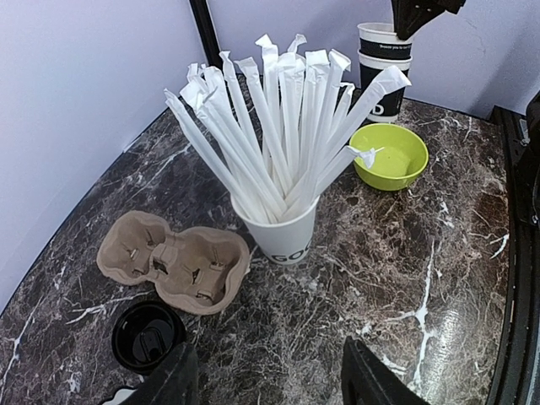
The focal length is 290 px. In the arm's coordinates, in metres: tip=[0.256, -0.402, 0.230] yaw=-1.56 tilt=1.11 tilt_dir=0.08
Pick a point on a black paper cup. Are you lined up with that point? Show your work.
Black paper cup: at (380, 41)
Spot straight below the gripper: (299, 386)
Gap right in the picture ≈ 0.157 m
Gap up in the picture ≈ 0.370 m
Picture right, in the arm's axes = (cos(yaw), sin(yaw)) = (cos(-1.56), sin(-1.56)) = (0.011, -1.000)
Picture up, in the arm's axes = (-sin(yaw), cos(yaw)) = (1.000, 0.011)
Move = gap right × picture right + gap up × picture up = 0.157 × (0.011, -1.000) + 0.370 × (1.000, 0.011) = (0.372, -0.153) m
Target = tip + move = (0.256, -0.402) + (0.372, -0.153) = (0.628, -0.555) m
Length of the move = √(0.372² + (-0.153)²) = 0.402 m
Lined up (within 0.02 m)? 0.402 ≥ 0.02, so no
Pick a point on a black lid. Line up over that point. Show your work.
Black lid: at (148, 329)
Spot straight below the gripper: (299, 386)
Gap right in the picture ≈ -0.174 m
Gap up in the picture ≈ 0.062 m
Picture right, in the arm's axes = (cos(yaw), sin(yaw)) = (cos(-1.56), sin(-1.56)) = (0.011, -1.000)
Picture up, in the arm's axes = (-sin(yaw), cos(yaw)) = (1.000, 0.011)
Move = gap right × picture right + gap up × picture up = -0.174 × (0.011, -1.000) + 0.062 × (1.000, 0.011) = (0.060, 0.175) m
Target = tip + move = (0.256, -0.402) + (0.060, 0.175) = (0.316, -0.227) m
Length of the move = √(0.060² + 0.175²) = 0.185 m
Lined up to begin with (within 0.02 m)? 0.185 ≥ 0.02, so no
